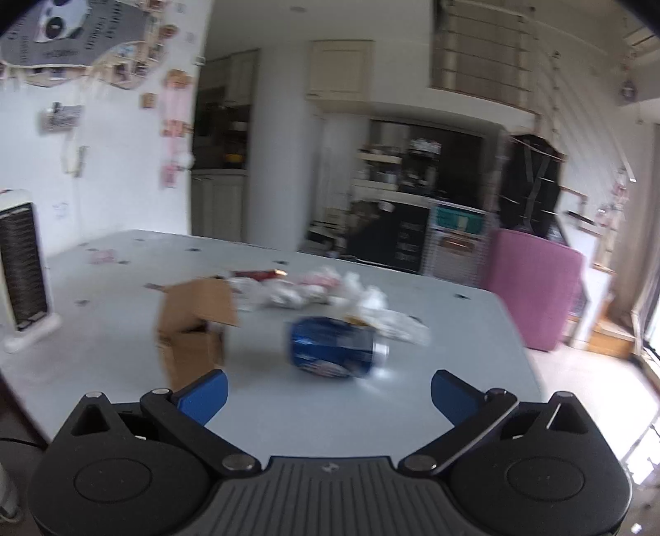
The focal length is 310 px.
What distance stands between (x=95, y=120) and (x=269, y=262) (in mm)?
830

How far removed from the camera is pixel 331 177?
2.561m

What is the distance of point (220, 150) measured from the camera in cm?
252.9

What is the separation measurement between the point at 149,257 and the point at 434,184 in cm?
221.3

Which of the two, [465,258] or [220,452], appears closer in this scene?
[220,452]

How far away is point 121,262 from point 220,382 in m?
0.730

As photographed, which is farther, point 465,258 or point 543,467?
point 465,258

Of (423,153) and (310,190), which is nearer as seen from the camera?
(423,153)

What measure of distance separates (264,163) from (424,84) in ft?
4.386

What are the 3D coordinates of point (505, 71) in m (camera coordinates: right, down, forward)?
(1.211, -1.590, 1.429)

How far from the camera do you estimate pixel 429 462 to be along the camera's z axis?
2.42 inches

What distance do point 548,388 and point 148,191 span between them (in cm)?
233.7

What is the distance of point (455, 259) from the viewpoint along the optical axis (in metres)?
2.047

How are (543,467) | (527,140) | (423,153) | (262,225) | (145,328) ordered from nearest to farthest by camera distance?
1. (543,467)
2. (145,328)
3. (527,140)
4. (423,153)
5. (262,225)

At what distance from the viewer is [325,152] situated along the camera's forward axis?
2.460 meters

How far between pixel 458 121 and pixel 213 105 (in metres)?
2.419

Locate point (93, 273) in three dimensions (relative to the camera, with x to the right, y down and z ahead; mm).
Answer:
(-563, -66, 575)

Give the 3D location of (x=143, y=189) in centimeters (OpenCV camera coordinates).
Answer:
(-74.3, -44.4, 100.5)

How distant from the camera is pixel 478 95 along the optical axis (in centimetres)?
157.5

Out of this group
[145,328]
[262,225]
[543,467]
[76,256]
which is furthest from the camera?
[262,225]

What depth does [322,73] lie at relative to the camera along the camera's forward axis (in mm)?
1787

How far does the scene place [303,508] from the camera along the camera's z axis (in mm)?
51

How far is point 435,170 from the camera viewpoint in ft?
7.336
